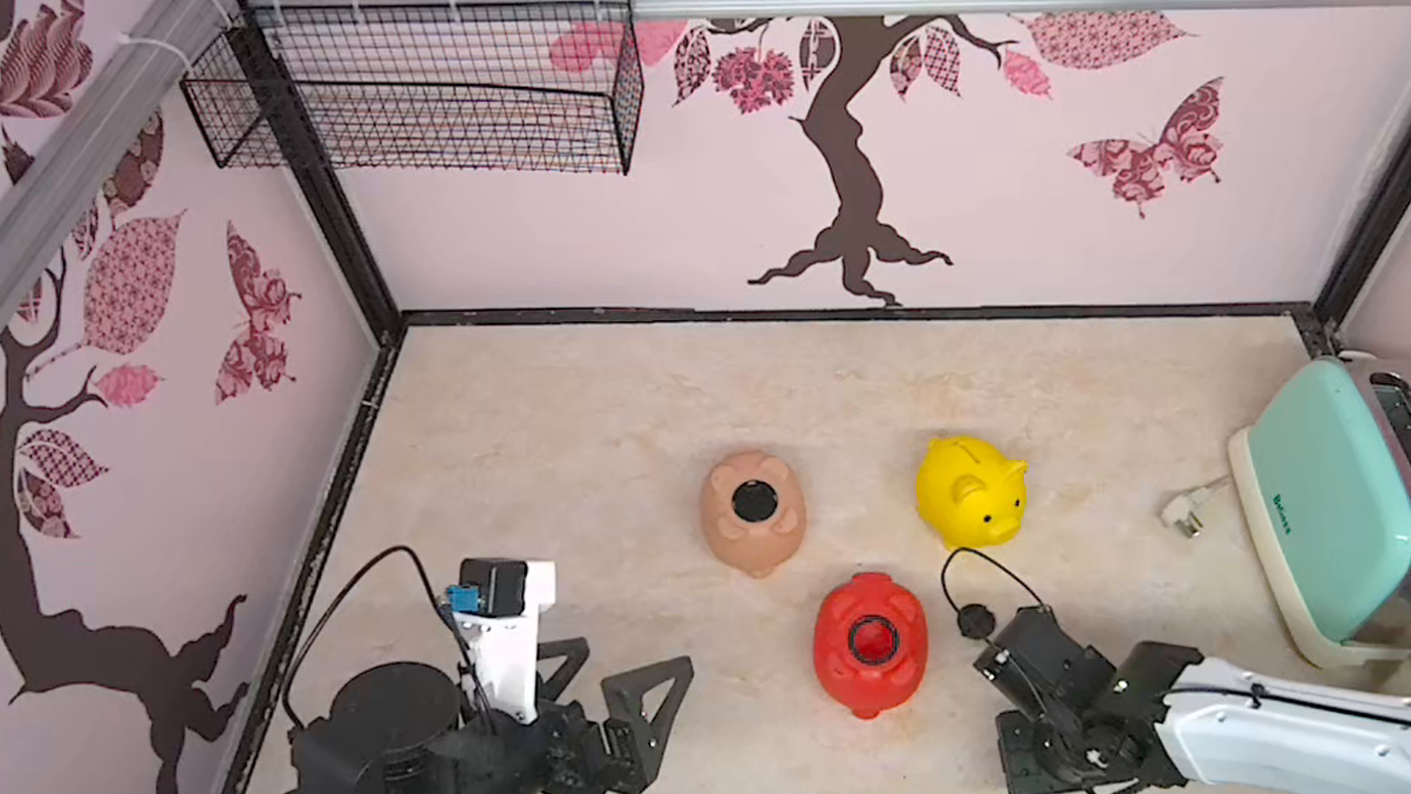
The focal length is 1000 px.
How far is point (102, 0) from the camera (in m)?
0.762
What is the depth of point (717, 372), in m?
1.180
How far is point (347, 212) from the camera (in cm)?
112.5
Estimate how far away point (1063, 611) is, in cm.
98.1
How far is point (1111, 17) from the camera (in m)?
1.002
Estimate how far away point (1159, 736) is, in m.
0.609
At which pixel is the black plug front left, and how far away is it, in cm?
(754, 500), 95.1 cm
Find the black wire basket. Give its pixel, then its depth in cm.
(527, 94), 82.7 cm
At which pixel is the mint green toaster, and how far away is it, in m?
(1382, 497), 0.851 m
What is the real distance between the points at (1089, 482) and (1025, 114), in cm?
40.6
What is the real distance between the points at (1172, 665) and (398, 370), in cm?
94.5
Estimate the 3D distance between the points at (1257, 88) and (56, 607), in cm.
119.1
